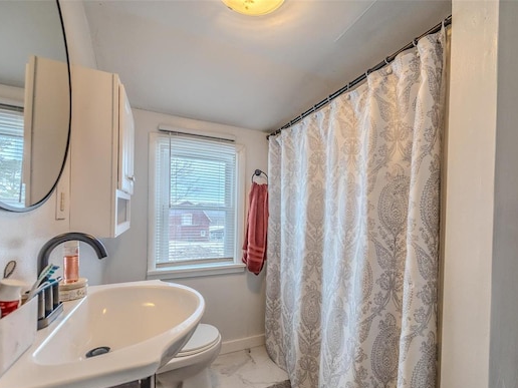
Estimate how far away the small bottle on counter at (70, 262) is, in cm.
88.8
